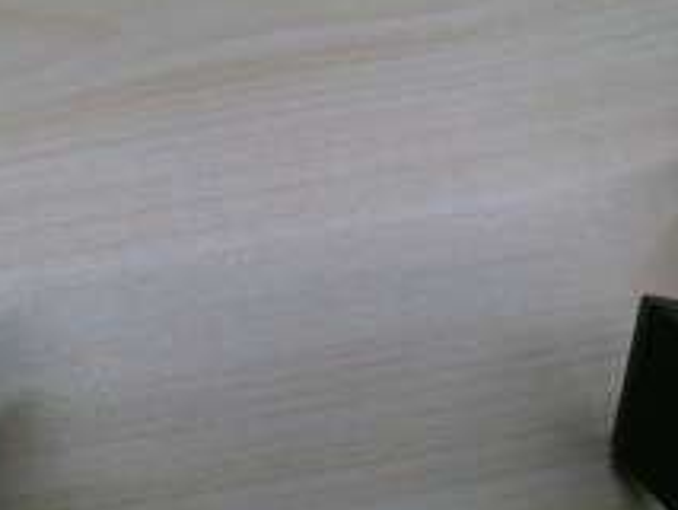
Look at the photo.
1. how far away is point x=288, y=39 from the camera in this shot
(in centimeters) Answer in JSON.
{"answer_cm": 14}
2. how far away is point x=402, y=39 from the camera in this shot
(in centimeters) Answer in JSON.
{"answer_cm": 14}
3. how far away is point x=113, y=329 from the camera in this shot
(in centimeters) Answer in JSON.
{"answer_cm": 10}
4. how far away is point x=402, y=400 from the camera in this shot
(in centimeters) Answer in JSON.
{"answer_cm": 10}
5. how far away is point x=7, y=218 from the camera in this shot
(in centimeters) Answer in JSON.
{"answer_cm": 11}
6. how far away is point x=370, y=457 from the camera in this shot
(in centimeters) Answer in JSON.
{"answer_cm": 10}
